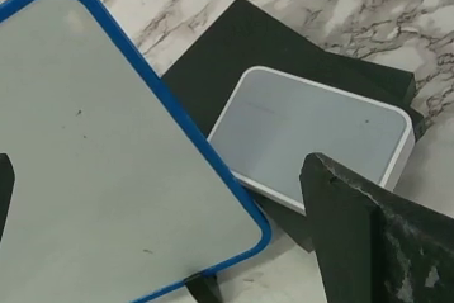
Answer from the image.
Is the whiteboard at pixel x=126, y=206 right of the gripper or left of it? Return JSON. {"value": "left"}
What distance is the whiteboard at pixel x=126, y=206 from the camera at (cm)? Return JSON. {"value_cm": 28.0}
